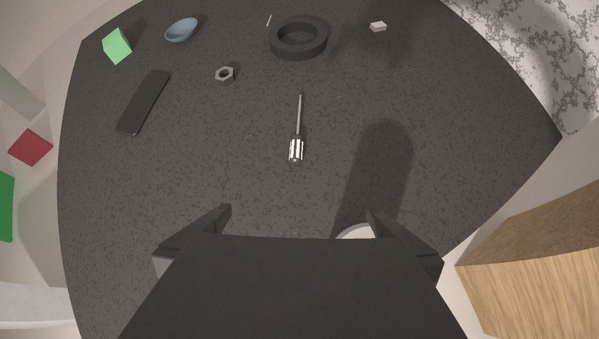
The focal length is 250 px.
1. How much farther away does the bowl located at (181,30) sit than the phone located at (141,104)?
0.083 m
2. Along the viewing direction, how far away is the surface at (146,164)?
0.361 m
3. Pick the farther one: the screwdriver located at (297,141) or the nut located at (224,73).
The nut
